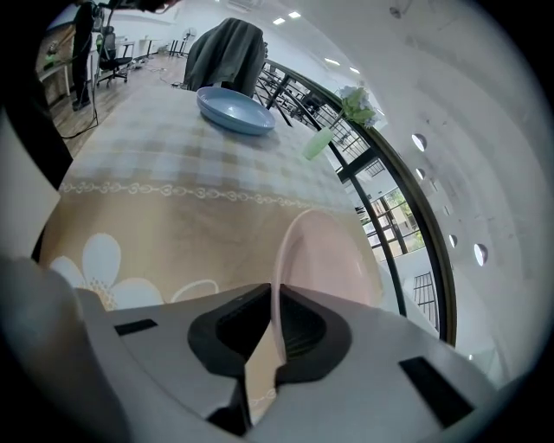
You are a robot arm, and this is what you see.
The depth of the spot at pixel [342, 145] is 170.0 inches.
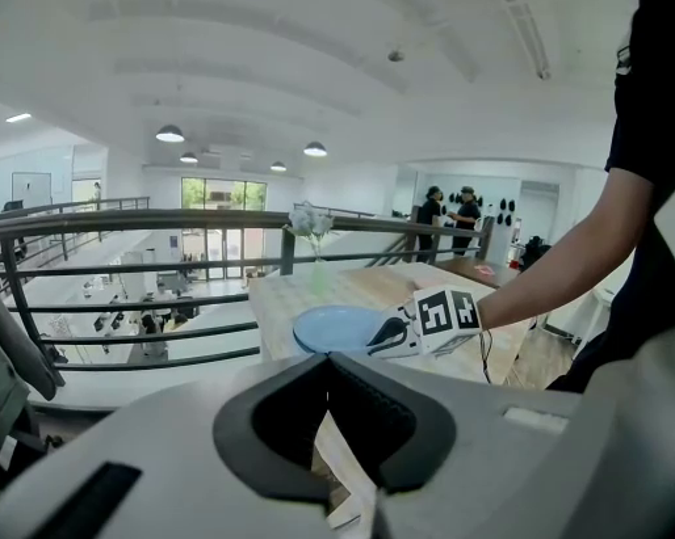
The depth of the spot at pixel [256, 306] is 24.6 inches.
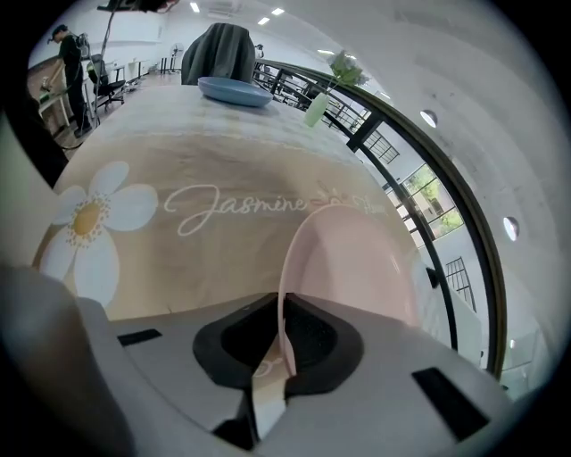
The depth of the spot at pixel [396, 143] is 155.1 inches.
